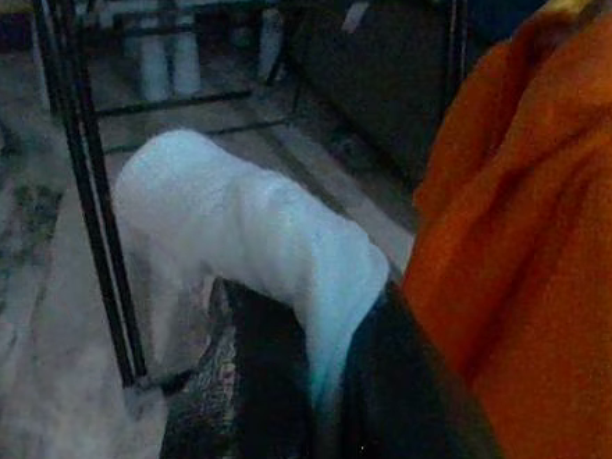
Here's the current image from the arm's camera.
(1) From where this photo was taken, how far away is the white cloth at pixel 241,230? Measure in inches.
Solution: 2.9 inches, roughly.
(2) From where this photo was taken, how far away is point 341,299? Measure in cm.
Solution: I'd say 6.6 centimetres.
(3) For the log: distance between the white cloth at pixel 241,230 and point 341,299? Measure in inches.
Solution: Close to 0.7 inches.
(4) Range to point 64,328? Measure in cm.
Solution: 91.4 centimetres or so.
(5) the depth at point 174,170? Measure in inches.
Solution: Roughly 3.3 inches from the viewpoint.
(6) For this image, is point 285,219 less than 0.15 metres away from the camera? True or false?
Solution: True
